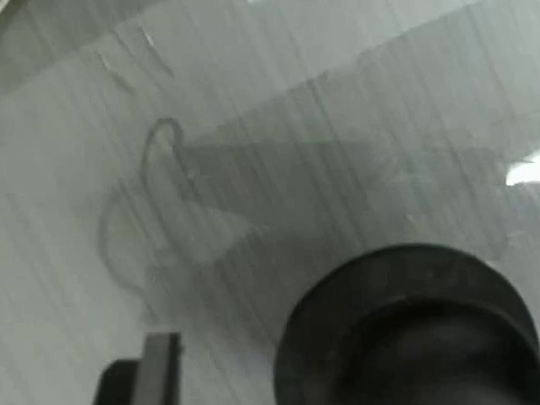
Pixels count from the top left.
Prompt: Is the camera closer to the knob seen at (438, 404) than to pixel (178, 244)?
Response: yes

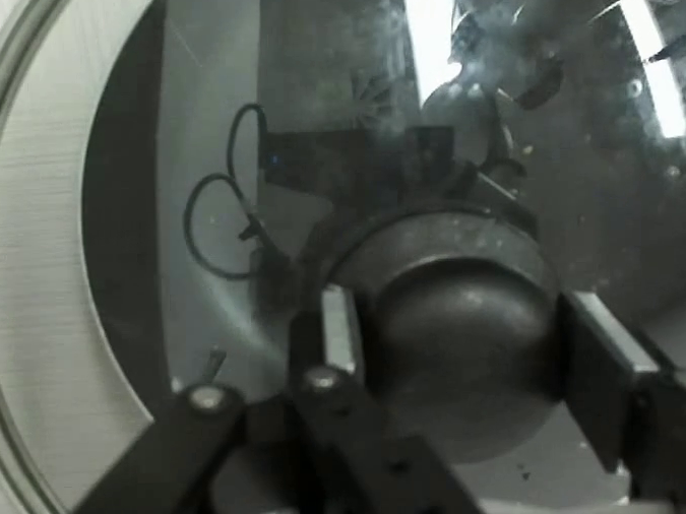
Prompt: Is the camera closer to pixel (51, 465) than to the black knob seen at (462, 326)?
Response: no

